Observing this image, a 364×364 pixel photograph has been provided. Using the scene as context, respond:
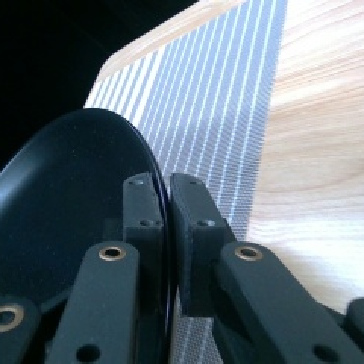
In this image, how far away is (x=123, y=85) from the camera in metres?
0.427

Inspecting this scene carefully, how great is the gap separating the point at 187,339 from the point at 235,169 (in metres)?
0.114

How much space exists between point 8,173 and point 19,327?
7.50 inches

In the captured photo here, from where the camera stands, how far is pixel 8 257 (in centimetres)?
20.0

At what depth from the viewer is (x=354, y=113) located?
201 mm

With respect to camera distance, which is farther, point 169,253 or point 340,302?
point 340,302

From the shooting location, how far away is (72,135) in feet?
0.619

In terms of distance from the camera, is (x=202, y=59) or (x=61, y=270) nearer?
(x=61, y=270)

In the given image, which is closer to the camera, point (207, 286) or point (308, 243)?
point (207, 286)

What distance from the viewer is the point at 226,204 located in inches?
8.95

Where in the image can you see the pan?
[41, 220]

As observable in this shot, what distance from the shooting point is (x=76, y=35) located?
1.168m

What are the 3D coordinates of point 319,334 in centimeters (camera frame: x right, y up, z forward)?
(2.1, -2.3, 5.3)

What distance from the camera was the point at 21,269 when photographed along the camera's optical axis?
19.2 cm

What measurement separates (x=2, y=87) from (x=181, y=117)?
0.907 meters

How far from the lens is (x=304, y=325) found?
55 mm

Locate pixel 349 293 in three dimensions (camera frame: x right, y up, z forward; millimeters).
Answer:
(74, -50, 160)

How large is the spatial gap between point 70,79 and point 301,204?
3.742 feet
